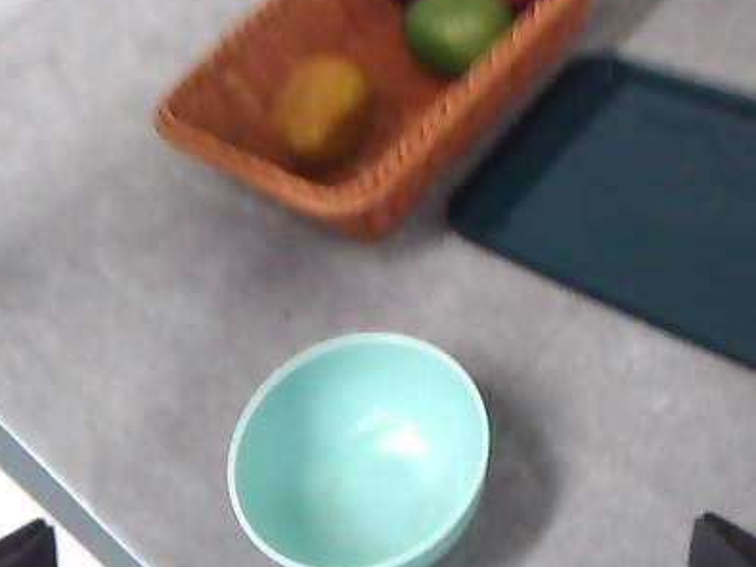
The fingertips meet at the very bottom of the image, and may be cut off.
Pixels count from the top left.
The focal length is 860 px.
Operator: Robot, how far are your fingertips from the dark tray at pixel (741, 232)?
Robot: 39.3 cm.
Operator: I need to center on the yellow-brown fruit. Shift left or right?
Robot: Left.
Operator: how far do I still have to push forward to be even with the yellow-brown fruit
Robot: 43.0 cm.
